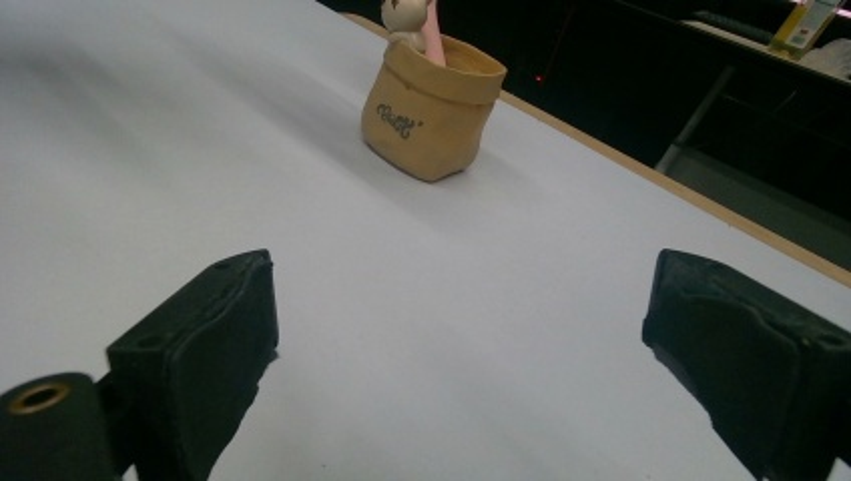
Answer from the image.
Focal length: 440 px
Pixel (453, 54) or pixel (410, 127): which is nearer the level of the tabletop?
Pixel (410, 127).

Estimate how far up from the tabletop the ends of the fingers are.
Approx. 3.0 inches.

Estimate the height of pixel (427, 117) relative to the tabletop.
Approx. 1.7 inches.

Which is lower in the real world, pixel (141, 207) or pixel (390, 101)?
Pixel (141, 207).

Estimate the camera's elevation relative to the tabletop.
Approx. 5.8 inches.

